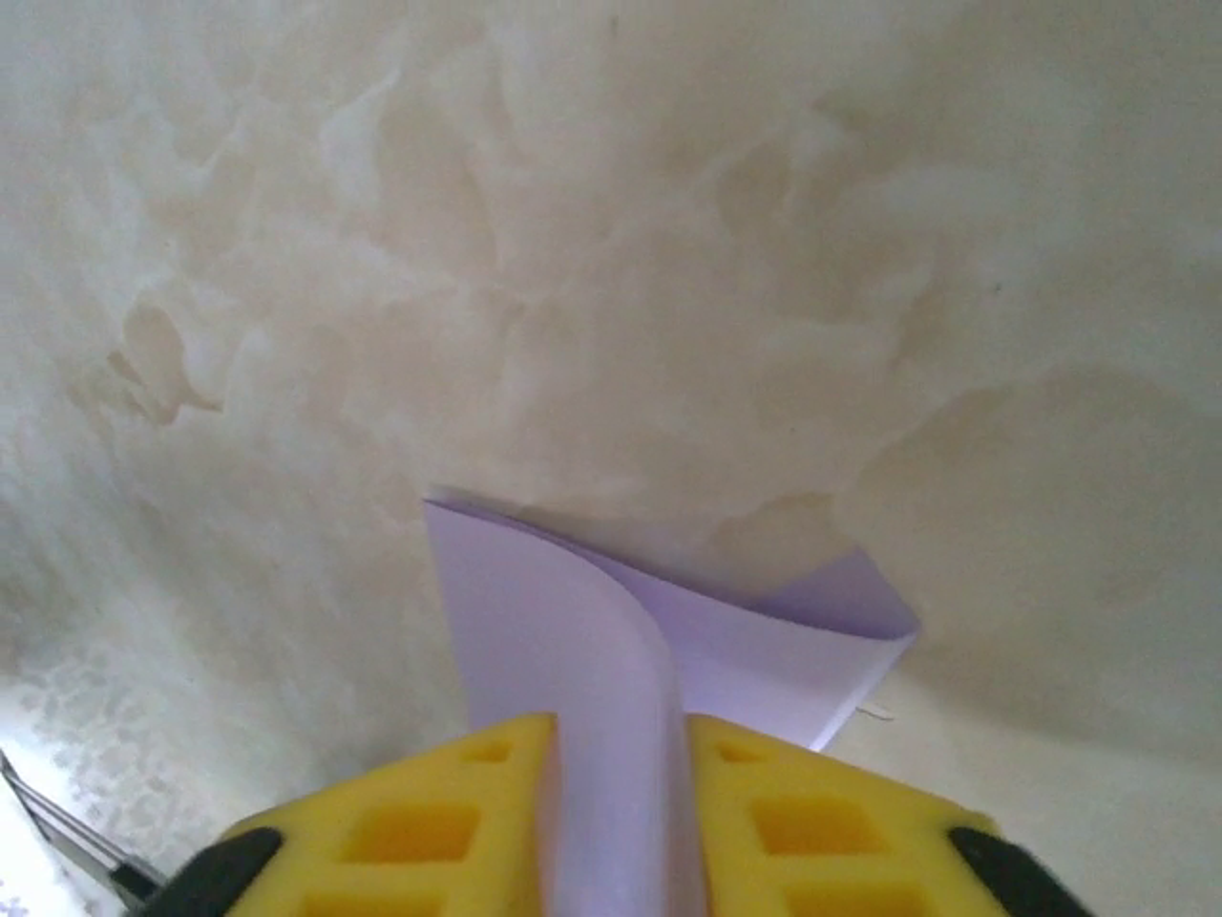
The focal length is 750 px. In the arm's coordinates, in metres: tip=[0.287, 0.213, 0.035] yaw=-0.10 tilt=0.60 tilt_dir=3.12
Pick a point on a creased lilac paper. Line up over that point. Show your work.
Creased lilac paper: pixel (562, 629)
Spot straight below the gripper: (703, 646)
Gap right in the image ≈ -0.026 m
Gap up in the image ≈ -0.009 m (as if seen from straight overhead; perspective puts the point's pixel above the landing spot)
Image right, in the arm's axes = (cos(yaw), sin(yaw)) = (cos(-0.10), sin(-0.10)) = (0.995, -0.100)
Image up, in the arm's axes = (-sin(yaw), cos(yaw)) = (0.100, 0.995)
Move = gap right · image right + gap up · image up = -0.026 · (0.995, -0.100) + (-0.009) · (0.100, 0.995) = (-0.027, -0.006) m
Goal = tip + move = (0.287, 0.213) + (-0.027, -0.006) = (0.260, 0.207) m
Length of the move = √((-0.027)² + (-0.006)²) = 0.028 m
Lined up before the move (within 0.02 m)? 0.028 ≥ 0.02, so no
